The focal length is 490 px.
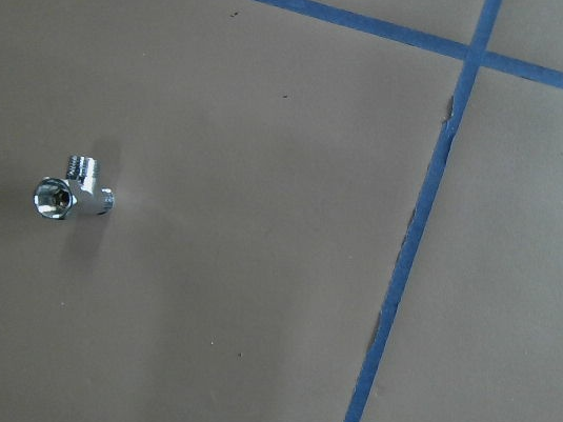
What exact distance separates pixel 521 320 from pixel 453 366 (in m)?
0.05

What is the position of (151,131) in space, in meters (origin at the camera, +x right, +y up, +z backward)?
(-0.090, 0.055, -0.338)

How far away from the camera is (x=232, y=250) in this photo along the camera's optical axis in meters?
0.33

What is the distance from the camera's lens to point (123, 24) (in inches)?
13.34

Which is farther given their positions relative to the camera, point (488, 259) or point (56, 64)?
point (56, 64)

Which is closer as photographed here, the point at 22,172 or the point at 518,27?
the point at 518,27

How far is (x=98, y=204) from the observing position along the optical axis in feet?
1.05

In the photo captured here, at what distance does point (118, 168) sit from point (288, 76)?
0.438 feet

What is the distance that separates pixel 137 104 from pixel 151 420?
0.22m

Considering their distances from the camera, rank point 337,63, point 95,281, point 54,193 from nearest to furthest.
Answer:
point 54,193 < point 337,63 < point 95,281

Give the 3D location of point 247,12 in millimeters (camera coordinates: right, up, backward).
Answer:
(-23, 134, -329)

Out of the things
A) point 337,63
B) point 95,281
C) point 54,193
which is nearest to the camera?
point 54,193

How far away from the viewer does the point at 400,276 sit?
1.051 ft

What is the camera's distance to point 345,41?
322 millimetres

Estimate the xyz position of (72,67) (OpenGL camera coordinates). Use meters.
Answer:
(-0.145, 0.100, -0.344)

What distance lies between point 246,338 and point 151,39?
0.21m

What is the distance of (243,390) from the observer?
13.12 inches

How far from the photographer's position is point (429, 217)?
317 millimetres

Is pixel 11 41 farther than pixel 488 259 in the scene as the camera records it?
Yes

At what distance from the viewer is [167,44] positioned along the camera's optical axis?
33.5cm

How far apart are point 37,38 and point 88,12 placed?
0.136ft

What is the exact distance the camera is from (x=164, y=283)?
1.110ft

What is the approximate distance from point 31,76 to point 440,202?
295 millimetres
